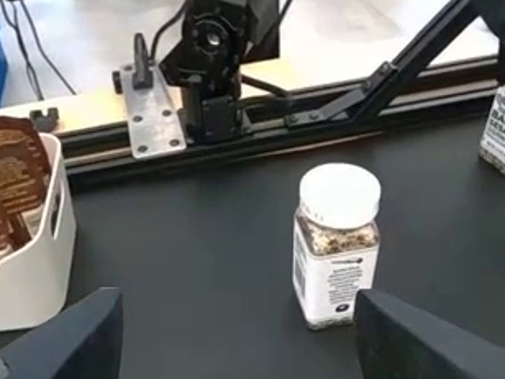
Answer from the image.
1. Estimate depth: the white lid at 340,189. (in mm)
304 millimeters
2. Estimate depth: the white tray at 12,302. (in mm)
361 millimeters
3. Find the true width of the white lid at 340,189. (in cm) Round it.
4 centimeters
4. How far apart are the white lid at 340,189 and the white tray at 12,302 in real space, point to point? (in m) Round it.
0.23 meters
